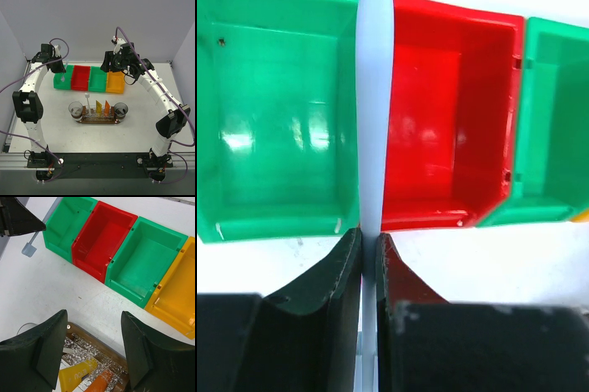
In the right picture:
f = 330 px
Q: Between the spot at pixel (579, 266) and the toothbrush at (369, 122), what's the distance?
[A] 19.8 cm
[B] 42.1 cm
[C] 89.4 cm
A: [B] 42.1 cm
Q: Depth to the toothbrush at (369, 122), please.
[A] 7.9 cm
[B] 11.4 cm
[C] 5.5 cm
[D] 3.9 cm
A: [B] 11.4 cm
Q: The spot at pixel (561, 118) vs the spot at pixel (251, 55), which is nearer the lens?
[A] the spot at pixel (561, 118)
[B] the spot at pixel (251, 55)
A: [B] the spot at pixel (251, 55)
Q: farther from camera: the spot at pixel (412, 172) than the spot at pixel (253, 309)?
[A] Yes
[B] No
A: [A] Yes
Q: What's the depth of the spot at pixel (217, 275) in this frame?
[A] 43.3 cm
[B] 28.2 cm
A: [B] 28.2 cm
